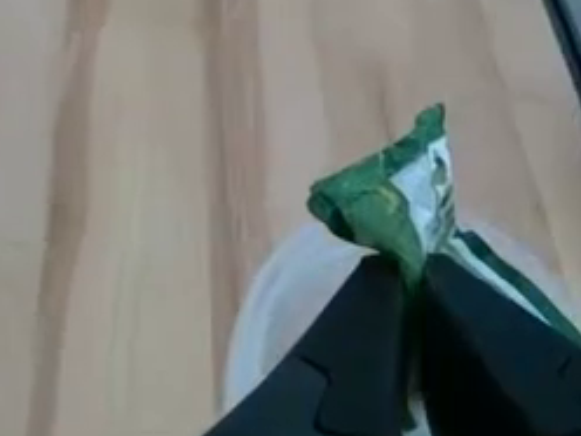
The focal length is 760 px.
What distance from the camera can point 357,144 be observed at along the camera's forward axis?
277 millimetres

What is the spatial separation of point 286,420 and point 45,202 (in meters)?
0.171

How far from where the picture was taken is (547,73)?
1.130 ft

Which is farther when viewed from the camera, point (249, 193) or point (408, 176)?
point (249, 193)

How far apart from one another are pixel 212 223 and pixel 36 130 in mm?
59

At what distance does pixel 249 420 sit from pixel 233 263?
16.9 centimetres

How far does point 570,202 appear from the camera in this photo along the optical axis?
1.005ft

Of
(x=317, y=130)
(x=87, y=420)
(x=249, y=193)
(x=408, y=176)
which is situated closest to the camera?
(x=408, y=176)

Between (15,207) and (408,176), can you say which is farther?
(15,207)

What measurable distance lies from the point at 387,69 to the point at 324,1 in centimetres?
3.9

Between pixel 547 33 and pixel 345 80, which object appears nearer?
pixel 345 80

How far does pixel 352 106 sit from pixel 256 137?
0.149 ft

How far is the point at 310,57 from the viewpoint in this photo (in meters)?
0.289

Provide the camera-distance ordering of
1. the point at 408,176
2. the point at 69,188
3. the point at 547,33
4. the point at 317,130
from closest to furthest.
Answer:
the point at 408,176, the point at 69,188, the point at 317,130, the point at 547,33

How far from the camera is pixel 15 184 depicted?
218mm

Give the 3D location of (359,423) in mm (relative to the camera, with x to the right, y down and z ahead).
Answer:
(6, 16, 63)

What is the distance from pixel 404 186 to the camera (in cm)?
10.5

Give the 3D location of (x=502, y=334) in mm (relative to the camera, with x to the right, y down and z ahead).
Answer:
(22, 12, 79)

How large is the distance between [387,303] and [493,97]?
0.823 feet

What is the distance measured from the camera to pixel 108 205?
0.227 m

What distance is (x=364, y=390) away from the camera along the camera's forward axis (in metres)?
0.069

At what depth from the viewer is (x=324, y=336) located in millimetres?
80

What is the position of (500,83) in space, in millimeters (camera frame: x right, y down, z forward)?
(93, -60, 327)
